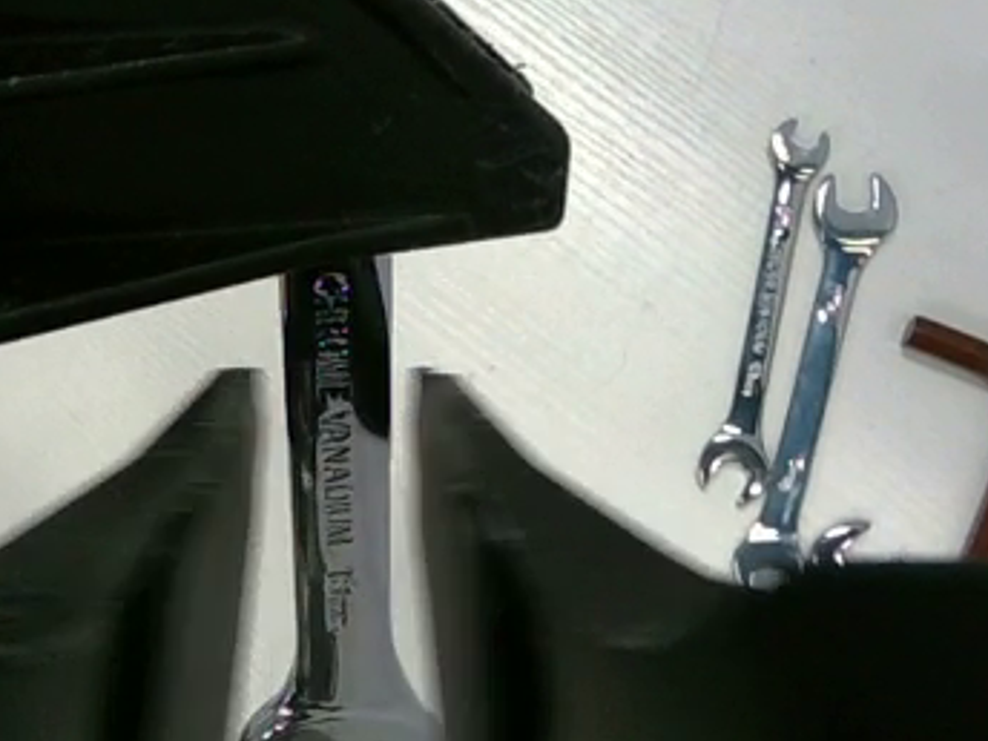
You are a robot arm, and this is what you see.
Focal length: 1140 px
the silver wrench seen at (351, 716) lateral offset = 0.3 centimeters right
